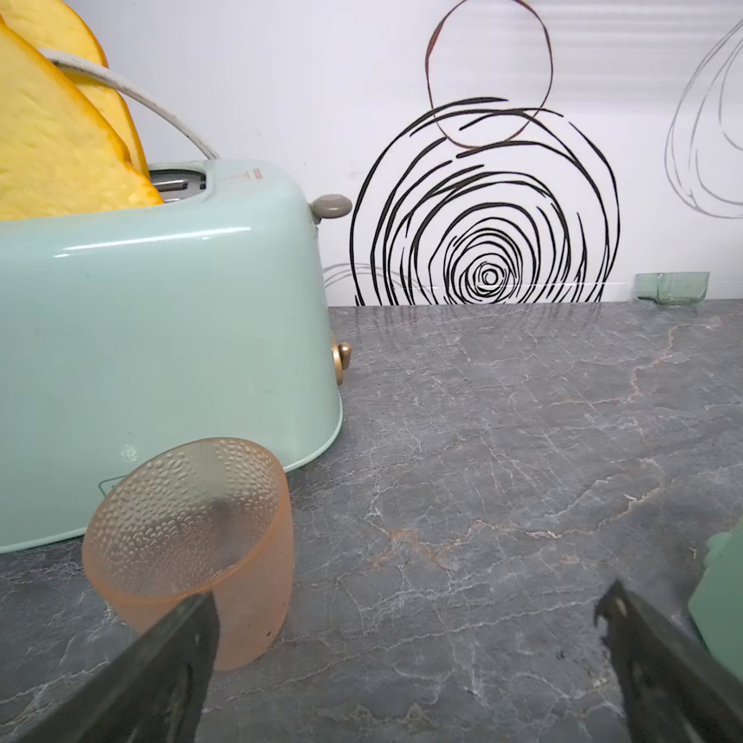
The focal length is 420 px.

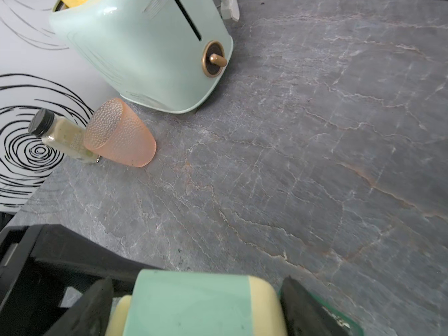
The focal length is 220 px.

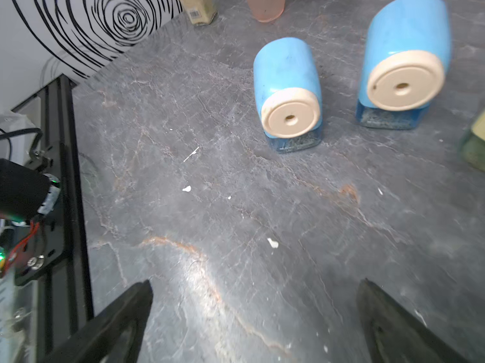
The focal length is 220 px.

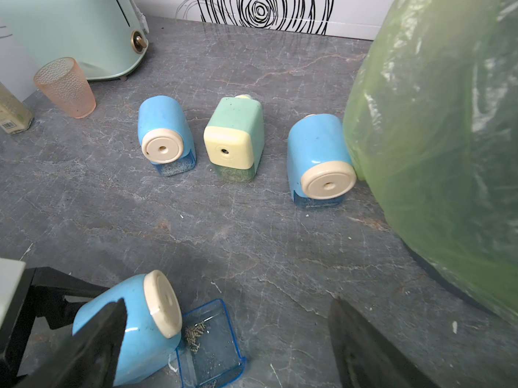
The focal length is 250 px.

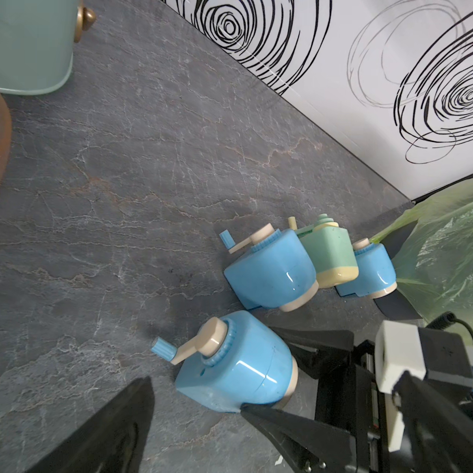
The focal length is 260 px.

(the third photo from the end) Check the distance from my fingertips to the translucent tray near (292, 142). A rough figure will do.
144 millimeters

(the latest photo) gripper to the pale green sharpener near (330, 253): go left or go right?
right

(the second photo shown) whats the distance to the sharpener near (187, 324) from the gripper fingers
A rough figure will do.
15 millimeters

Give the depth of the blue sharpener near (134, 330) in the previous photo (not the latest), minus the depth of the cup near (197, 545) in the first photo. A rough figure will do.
-39 millimeters

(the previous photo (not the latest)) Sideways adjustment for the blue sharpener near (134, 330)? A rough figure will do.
66 millimeters to the left

